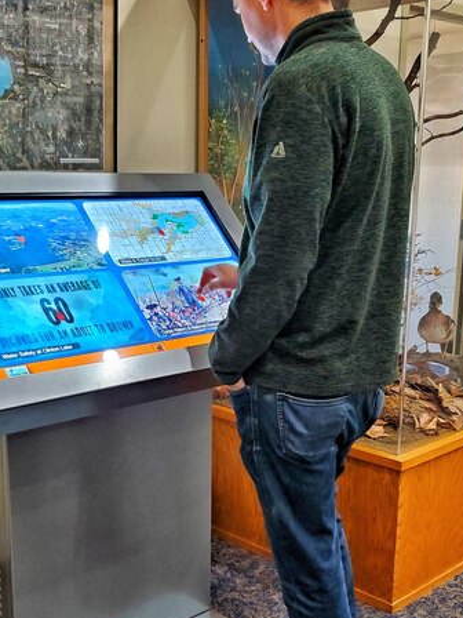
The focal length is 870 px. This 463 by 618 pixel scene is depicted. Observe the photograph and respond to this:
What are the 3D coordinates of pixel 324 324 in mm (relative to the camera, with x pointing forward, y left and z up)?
(1706, -179, -32)

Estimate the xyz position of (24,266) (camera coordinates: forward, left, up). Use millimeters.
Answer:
(1933, 461, 93)

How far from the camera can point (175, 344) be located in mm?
2099

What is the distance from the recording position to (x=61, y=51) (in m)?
2.67

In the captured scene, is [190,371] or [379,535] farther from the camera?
[379,535]

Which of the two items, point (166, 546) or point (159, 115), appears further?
point (159, 115)

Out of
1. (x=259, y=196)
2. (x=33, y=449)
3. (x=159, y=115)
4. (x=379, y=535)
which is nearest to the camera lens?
(x=259, y=196)

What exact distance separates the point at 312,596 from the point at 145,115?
179cm

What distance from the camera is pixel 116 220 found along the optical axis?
7.30ft

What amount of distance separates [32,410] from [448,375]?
1.76 metres

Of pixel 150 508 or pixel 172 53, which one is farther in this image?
pixel 172 53

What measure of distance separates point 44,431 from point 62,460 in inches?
4.0

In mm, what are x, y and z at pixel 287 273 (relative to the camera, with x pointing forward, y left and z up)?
(1639, -103, 64)

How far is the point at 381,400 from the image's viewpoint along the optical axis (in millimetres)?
1926

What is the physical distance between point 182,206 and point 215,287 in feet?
0.90

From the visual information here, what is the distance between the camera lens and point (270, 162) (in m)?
1.64

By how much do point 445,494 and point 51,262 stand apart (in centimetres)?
146

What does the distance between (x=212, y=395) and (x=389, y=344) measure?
657 millimetres

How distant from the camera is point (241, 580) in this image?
8.92 ft

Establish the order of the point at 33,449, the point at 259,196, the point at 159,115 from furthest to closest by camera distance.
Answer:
the point at 159,115 → the point at 33,449 → the point at 259,196

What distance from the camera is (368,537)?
2570 mm

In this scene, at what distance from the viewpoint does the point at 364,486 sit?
8.47 ft

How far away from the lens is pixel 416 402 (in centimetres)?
286
